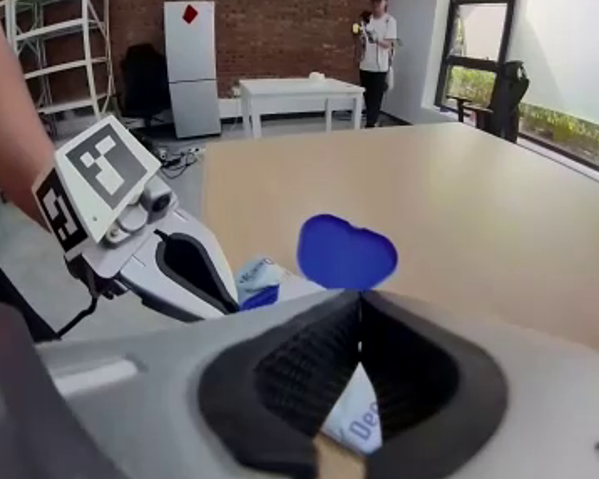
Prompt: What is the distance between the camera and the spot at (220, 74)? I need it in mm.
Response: 3006 millimeters

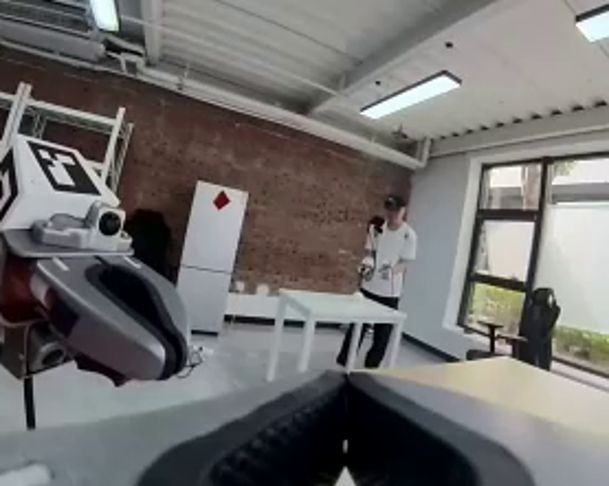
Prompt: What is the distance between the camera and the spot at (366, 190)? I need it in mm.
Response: 4794 millimeters

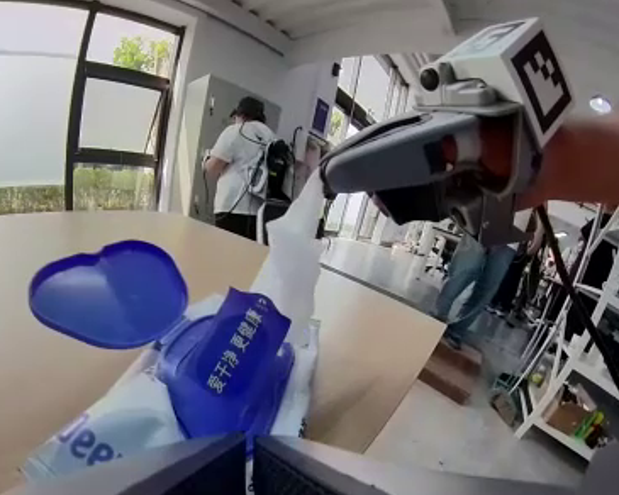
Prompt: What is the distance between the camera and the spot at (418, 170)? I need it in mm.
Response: 161 millimeters

